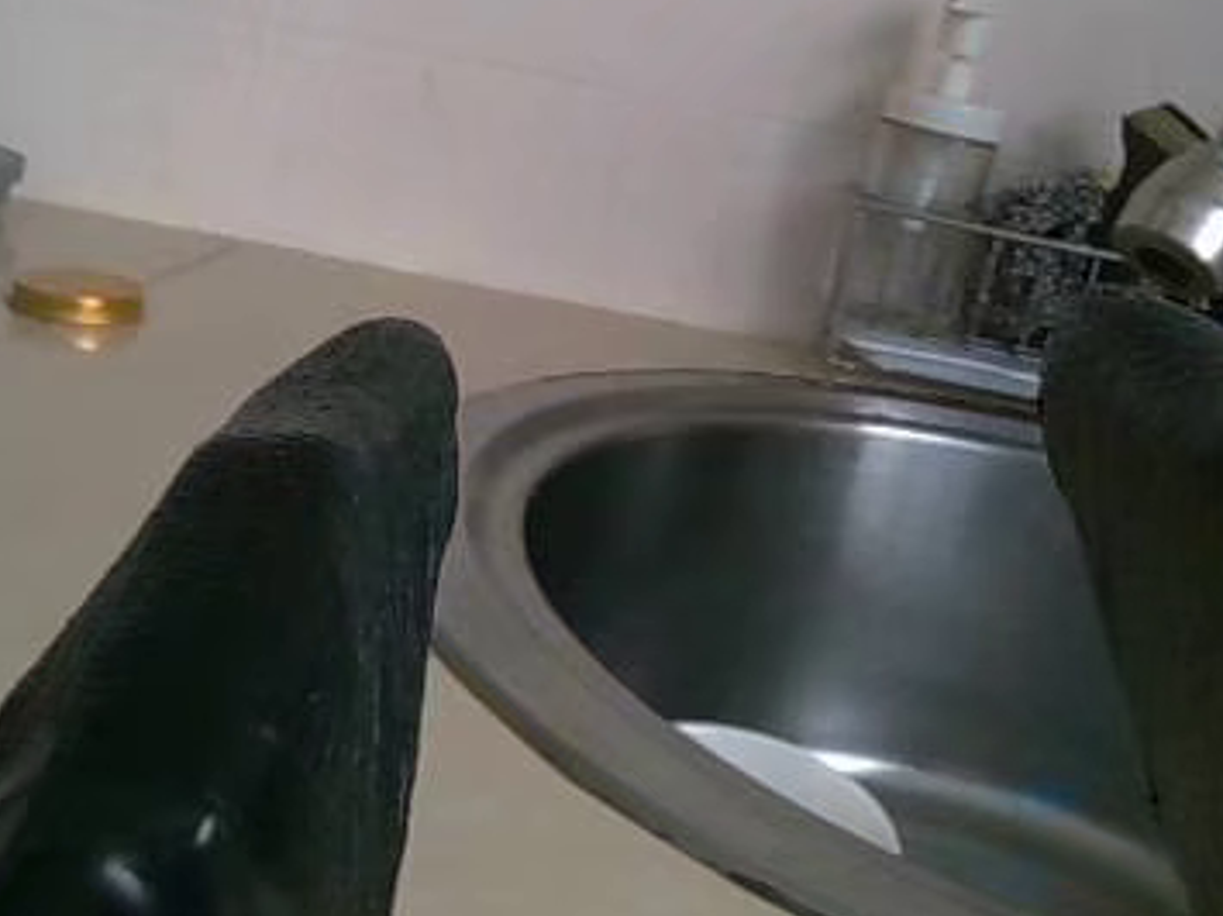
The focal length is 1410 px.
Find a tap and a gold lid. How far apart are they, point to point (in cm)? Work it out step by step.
Tap: at (1190, 225), depth ≈ 47.7 cm
Gold lid: at (70, 294), depth ≈ 53.8 cm
Gap in the image plane ≈ 40.7 cm
Depth gap = 53.8 − 47.7 = 6.1 cm
Total distance = √(gap in the image plane² + depth gap²) = √(40.7² + 6.1²) = 41.2 cm
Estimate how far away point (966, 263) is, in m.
0.678
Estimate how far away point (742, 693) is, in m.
0.581
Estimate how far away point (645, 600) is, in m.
0.551
